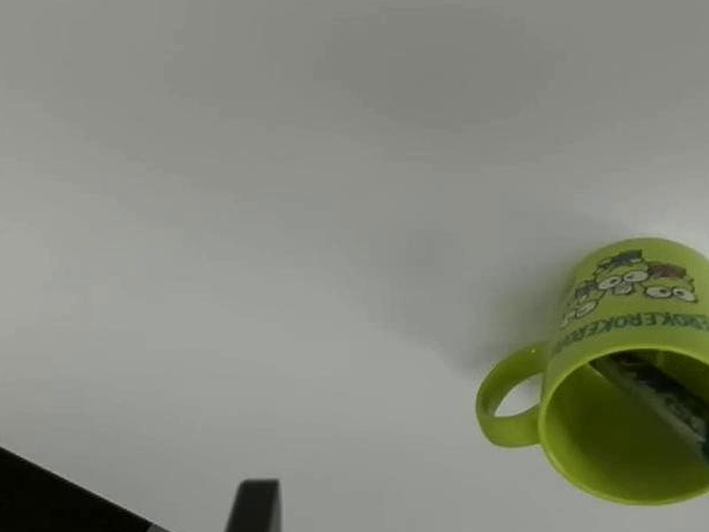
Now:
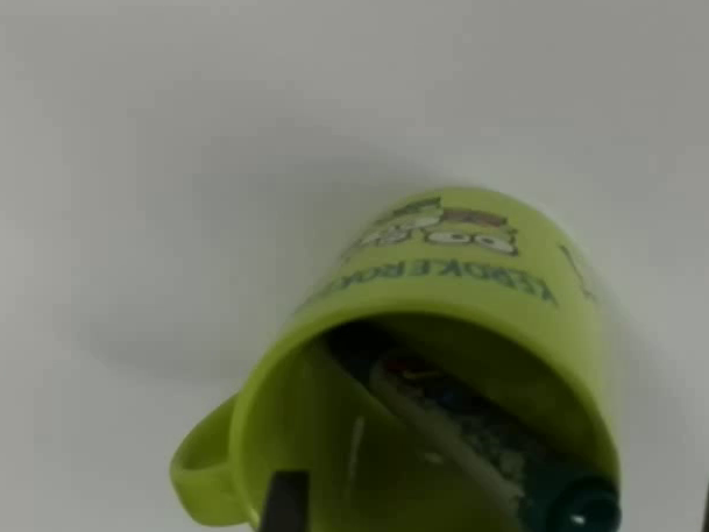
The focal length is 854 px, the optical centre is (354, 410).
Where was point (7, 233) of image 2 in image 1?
[294, 260]
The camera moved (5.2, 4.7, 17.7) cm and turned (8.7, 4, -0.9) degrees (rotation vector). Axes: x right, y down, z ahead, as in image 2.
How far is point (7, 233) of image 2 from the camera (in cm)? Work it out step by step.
Same point in image 1: (294, 260)
Lens distortion: small
Without the rotation = (294, 260) rotated by (-8.7, -4, 0.9) degrees = (236, 389)
Parallax in x = 236 - 7 = 229 px
Pixels from centre = 236 - 354 = -118 px
Depth = (focal length · move right - pixels from centre · move ahead) / parallax = (854 · 5.2 - (-118) · 17.7) / 229 = (4440.8 - (-2088.6)) / 229 = 6529.4 / 229 = 28.5 cm
